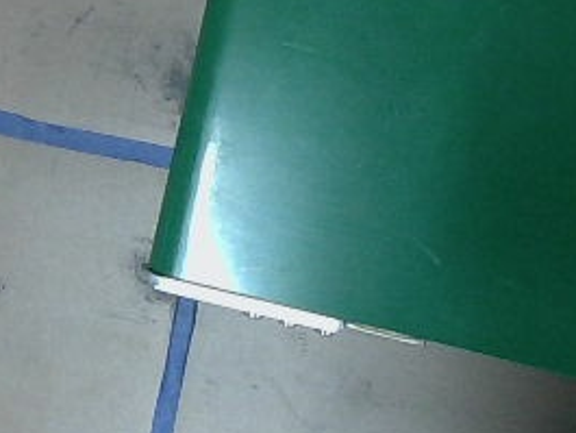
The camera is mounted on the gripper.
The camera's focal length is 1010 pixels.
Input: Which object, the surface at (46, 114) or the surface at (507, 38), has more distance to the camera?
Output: The surface at (46, 114) is the more distant one.
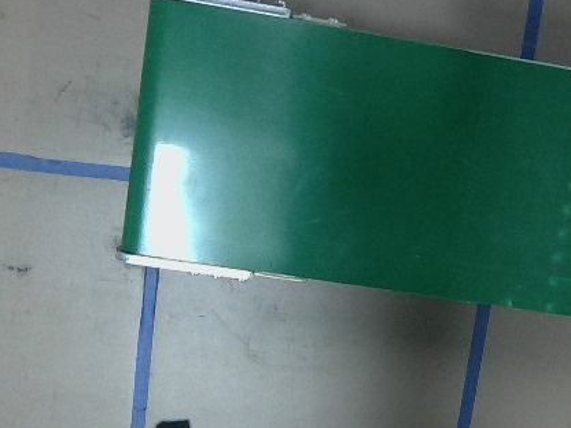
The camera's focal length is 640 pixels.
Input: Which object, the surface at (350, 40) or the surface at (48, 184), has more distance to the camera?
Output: The surface at (48, 184) is the more distant one.
